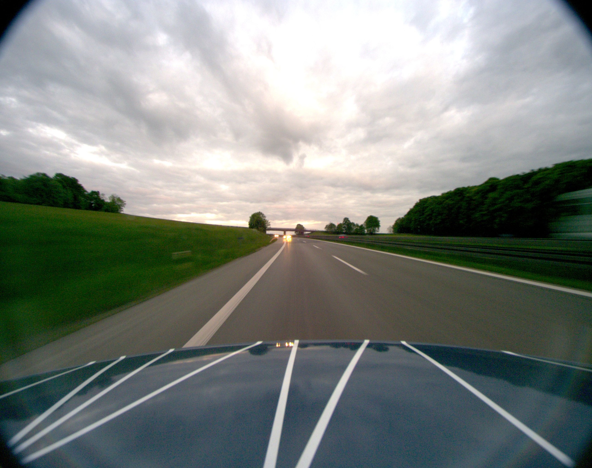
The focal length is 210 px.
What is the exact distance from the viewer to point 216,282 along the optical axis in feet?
24.7

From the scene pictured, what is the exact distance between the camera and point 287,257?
48.9 ft

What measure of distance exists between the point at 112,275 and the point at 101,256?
2.61 m

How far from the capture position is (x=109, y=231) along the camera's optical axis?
1055cm

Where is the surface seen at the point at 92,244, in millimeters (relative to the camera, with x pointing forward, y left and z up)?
(8601, 8466, -345)

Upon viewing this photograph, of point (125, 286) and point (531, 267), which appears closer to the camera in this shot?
point (125, 286)

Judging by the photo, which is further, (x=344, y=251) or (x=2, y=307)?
(x=344, y=251)

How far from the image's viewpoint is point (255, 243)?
29405 millimetres

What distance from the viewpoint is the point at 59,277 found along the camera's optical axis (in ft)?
18.5

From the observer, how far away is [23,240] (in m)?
6.75

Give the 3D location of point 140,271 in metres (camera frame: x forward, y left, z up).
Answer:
(7.35, 5.54, -1.25)

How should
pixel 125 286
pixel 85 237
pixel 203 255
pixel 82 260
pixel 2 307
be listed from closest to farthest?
pixel 2 307 < pixel 125 286 < pixel 82 260 < pixel 85 237 < pixel 203 255

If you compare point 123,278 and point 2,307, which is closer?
point 2,307

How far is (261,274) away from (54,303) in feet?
18.8

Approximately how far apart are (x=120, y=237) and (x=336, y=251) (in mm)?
14196

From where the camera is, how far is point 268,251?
20328 mm

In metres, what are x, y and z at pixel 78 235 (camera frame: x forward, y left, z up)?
(8.76, 9.22, 0.02)

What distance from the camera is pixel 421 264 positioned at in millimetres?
9966

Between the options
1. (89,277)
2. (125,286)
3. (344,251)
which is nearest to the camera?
(125,286)

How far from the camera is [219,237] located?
21.0 meters

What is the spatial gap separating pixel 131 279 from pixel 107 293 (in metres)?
0.99

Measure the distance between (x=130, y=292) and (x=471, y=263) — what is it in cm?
1279

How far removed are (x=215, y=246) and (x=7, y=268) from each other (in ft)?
36.6
